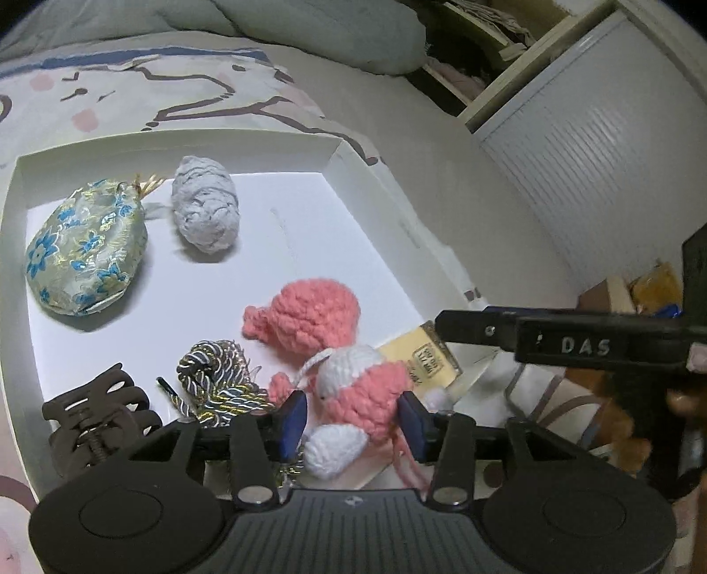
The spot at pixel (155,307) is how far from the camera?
~18.2 centimeters

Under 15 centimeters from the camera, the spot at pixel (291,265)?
No

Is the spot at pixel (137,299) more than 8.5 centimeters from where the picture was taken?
Yes

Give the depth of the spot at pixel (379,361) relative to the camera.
~16.3 centimeters

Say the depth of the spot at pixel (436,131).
~73.7 centimeters

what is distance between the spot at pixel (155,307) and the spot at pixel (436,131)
~81.5 centimeters

